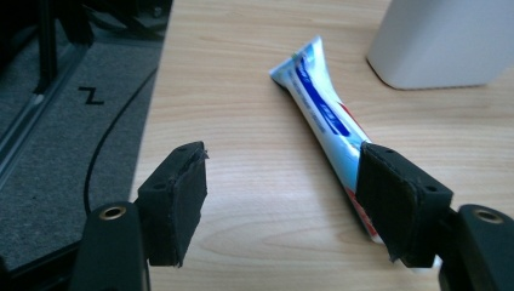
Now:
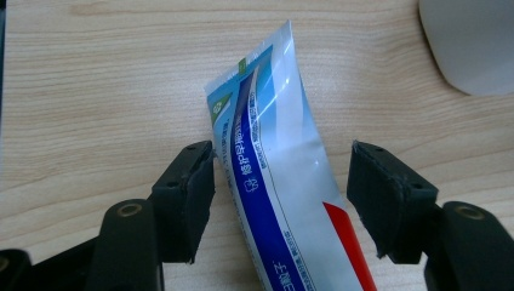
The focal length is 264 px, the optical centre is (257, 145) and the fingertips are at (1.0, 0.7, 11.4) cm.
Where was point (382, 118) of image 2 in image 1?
[351, 96]
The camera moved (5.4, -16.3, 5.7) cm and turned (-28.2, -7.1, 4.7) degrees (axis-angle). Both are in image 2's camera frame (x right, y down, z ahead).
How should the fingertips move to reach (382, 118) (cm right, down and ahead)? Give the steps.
In image 1: (351, 96)
Lens distortion: small
With the camera's turn undone = (351, 96) rotated by (28.2, 7.1, -4.7) degrees = (411, -90)
Parallax in y = -90 - 118 = -208 px
Pixels from centre = -90 - 145 = -235 px
Depth = (focal length · move down - pixels from centre · move ahead) / parallax = (264 · (-16.3) - (-235) · 5.7) / (-208) = (-4303.2 - (-1339.5)) / (-208) = -2963.7 / (-208) = 14.2 cm
Right of the camera = (x - centre x) · depth / focal length = (382 - 257) · 14.2 / 264 = 6.7 cm
Down from the camera = (y - centre y) · depth / focal length = (118 - 145) · 14.2 / 264 = -1.5 cm
Offset = (right, down, depth) - fingertips = (6.7, -1.5, 14.2) - (1.0, 0.7, 11.4) = (5.7, -2.2, 2.8) cm
Would closing now pinch that exact spot? no
